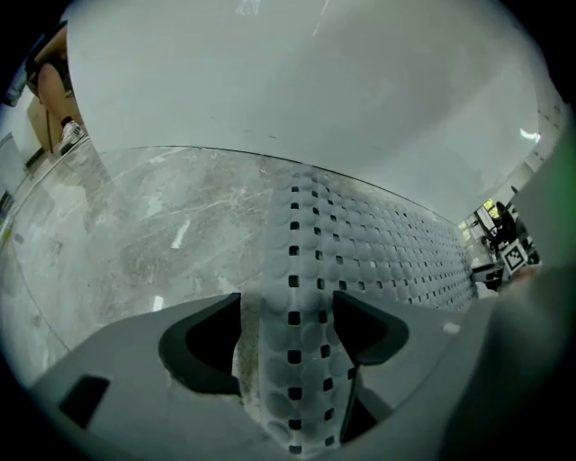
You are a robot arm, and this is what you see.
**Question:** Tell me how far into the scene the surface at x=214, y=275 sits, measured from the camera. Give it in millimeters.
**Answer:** Estimated at 109mm.

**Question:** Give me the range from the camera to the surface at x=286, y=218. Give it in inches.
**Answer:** About 5.8in.

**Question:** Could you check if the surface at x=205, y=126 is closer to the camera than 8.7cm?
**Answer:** no

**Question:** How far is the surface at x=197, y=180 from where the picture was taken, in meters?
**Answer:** Around 0.162m.

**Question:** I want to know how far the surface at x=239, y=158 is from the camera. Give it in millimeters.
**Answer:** Roughly 206mm.

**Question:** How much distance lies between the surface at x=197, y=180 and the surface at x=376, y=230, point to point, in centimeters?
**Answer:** approx 27.0cm

